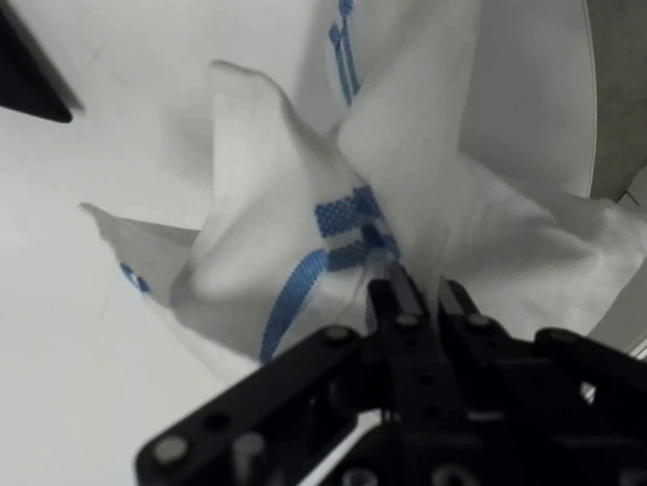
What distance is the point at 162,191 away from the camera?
0.36 meters

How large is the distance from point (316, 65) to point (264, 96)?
0.14 metres

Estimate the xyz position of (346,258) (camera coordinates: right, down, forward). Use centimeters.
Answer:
(0.8, 0.5, 17.8)

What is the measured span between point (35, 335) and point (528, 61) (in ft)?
1.52

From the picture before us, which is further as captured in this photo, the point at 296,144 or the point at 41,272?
the point at 41,272

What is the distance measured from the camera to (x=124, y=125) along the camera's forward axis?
0.32 m

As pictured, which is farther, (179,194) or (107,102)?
(179,194)

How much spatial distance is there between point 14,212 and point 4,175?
3.4 cm

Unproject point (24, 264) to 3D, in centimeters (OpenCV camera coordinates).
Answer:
(-24.2, 1.7, 39.9)

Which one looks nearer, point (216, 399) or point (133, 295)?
point (216, 399)

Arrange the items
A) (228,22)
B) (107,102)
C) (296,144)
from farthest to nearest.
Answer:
1. (107,102)
2. (228,22)
3. (296,144)

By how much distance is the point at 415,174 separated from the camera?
6.87 inches

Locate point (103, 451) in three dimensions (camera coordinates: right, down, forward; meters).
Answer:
(-0.270, 0.255, 0.604)

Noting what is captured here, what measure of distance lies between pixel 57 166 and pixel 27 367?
0.845 ft

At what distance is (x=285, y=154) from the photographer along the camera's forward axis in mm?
173

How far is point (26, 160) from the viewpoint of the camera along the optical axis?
0.34 meters

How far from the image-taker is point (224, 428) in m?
0.09

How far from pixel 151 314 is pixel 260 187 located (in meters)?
0.31

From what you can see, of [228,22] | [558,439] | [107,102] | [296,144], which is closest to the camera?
[558,439]

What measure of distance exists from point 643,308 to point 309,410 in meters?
1.12

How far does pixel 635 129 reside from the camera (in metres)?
1.07

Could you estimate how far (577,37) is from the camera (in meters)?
0.27

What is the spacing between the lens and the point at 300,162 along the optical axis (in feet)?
0.57
